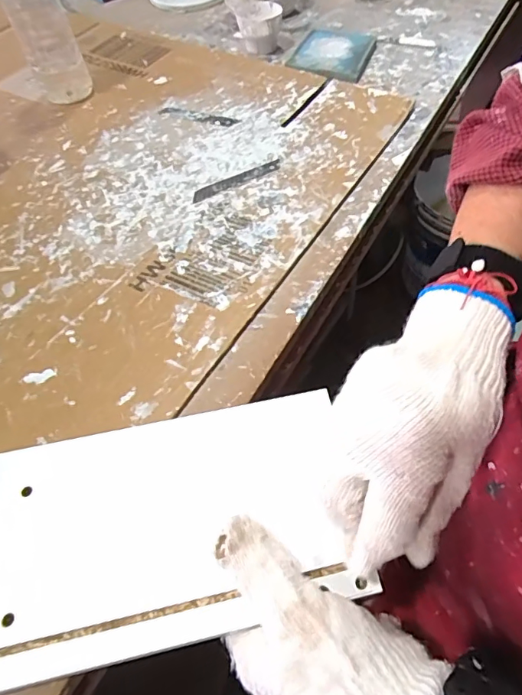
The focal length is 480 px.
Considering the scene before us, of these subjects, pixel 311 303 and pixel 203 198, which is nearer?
pixel 311 303

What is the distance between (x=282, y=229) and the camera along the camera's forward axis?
0.422 m

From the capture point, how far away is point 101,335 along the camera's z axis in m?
0.374

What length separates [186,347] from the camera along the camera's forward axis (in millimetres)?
361

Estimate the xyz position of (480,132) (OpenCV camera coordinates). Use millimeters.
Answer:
(146, -144, 294)

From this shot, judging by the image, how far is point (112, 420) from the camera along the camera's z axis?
0.329 metres

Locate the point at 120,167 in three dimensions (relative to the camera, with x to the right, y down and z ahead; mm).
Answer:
(-142, -187, 497)

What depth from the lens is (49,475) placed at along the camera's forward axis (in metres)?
0.301

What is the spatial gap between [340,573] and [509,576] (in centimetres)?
8.8

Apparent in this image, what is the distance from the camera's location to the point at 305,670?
0.717 feet

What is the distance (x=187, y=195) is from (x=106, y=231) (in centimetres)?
8.4

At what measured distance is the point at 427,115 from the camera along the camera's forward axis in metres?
0.525

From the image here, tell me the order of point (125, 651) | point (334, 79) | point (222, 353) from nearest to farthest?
point (125, 651), point (222, 353), point (334, 79)

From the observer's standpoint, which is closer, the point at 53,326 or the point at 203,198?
the point at 53,326

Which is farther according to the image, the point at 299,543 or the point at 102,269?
the point at 102,269

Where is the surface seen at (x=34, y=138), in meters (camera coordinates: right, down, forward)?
(-0.246, -0.231, 0.537)

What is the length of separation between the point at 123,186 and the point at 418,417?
39.3cm

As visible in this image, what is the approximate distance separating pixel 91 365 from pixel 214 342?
89 mm

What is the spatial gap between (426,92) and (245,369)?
445 millimetres

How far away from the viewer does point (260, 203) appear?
17.55 inches

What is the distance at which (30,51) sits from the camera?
1.783ft

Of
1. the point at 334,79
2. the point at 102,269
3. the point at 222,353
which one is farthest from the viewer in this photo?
the point at 334,79

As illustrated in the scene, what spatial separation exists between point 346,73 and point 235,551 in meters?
0.565
